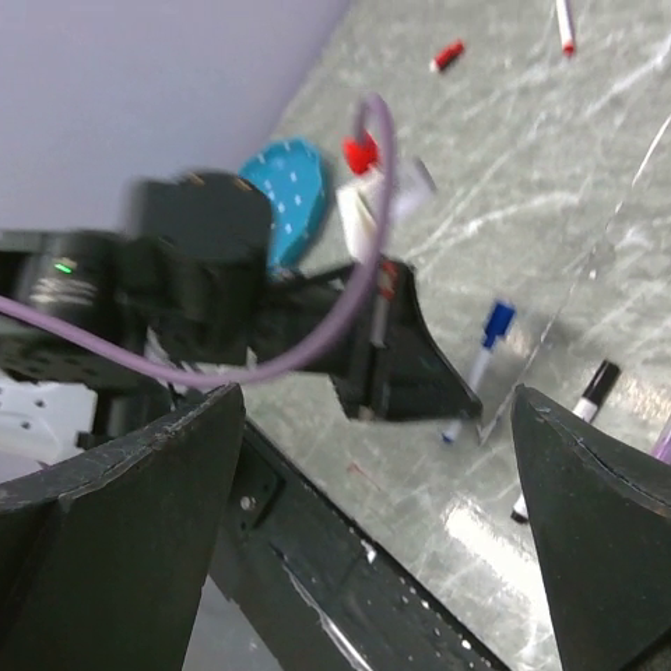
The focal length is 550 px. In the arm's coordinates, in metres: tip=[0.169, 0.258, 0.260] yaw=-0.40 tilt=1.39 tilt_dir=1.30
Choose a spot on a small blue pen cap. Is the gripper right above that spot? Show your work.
Small blue pen cap: pixel (502, 311)
Going straight down, the gripper lands at: (628, 517)
Gap right in the picture: about -0.045 m
Gap up in the picture: about 0.132 m
Picture right, in the arm's axes = (cos(yaw), sin(yaw)) = (cos(-0.40), sin(-0.40)) = (0.921, -0.389)
Picture up, in the arm's axes = (-sin(yaw), cos(yaw)) = (0.389, 0.921)
Move = gap right * picture right + gap up * picture up = -0.045 * (0.921, -0.389) + 0.132 * (0.389, 0.921) = (0.010, 0.139) m
Goal = tip + move = (0.169, 0.258) + (0.010, 0.139) = (0.179, 0.397) m
Distance to move = sqrt(0.010^2 + 0.139^2) = 0.139 m
Lined up (within 0.02 m)? 0.139 >= 0.02, so no
